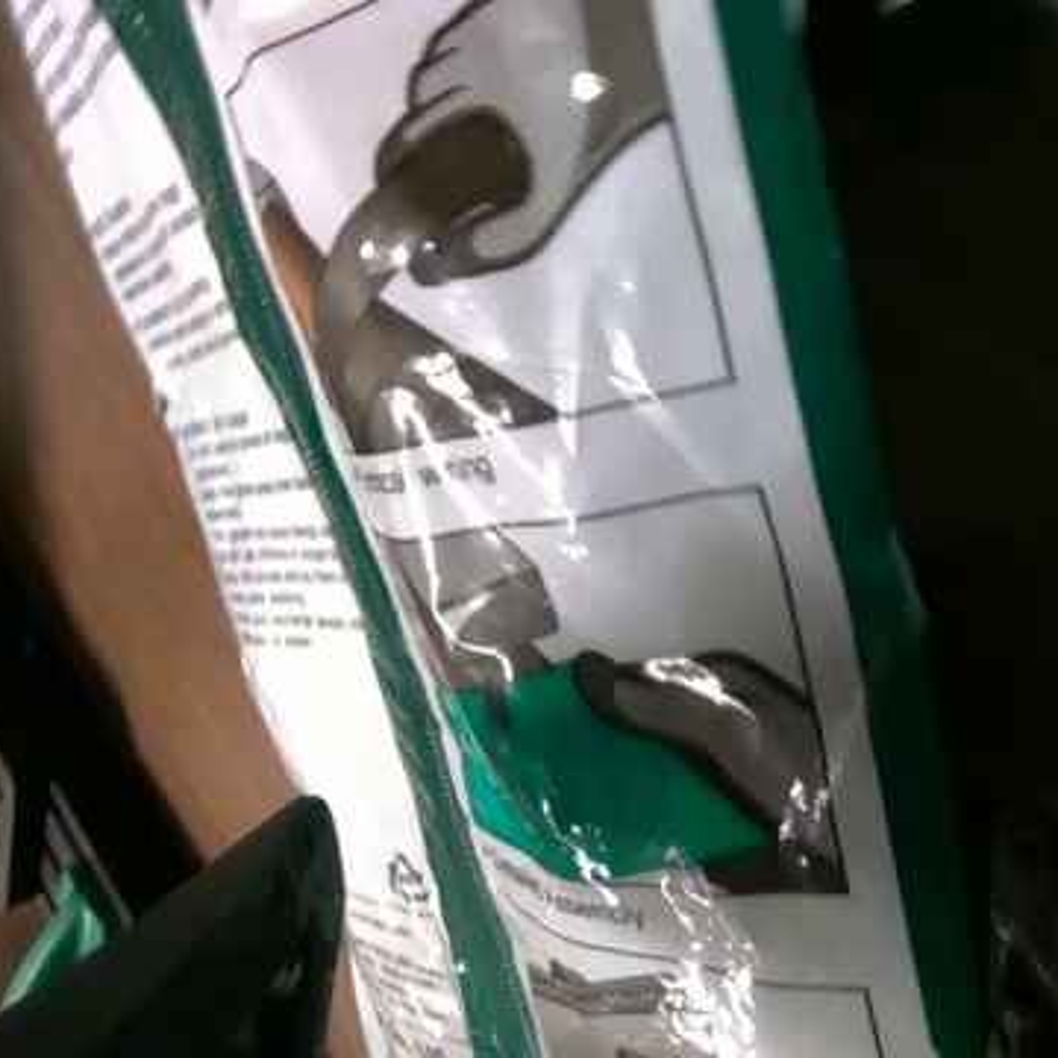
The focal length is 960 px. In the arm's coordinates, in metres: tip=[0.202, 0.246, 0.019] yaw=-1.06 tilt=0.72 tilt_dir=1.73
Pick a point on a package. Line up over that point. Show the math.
Package: pixel (456, 224)
Spot straight below the gripper: (627, 874)
Error right in the picture ~ -0.007 m
Error up in the picture ~ 0.061 m
Picture right, in the arm's axes = (cos(yaw), sin(yaw)) = (cos(-1.06), sin(-1.06)) = (0.489, -0.872)
Picture up, in the arm's axes = (-sin(yaw), cos(yaw)) = (0.872, 0.489)
Move = error right * picture right + error up * picture up = -0.007 * (0.489, -0.872) + 0.061 * (0.872, 0.489) = (0.050, 0.036) m
Goal = tip + move = (0.202, 0.246) + (0.050, 0.036) = (0.252, 0.282) m
Distance to move = sqrt(0.050**2 + 0.036**2) = 0.062 m
Lined up already (within 0.02 m)? 0.062 >= 0.02, so no
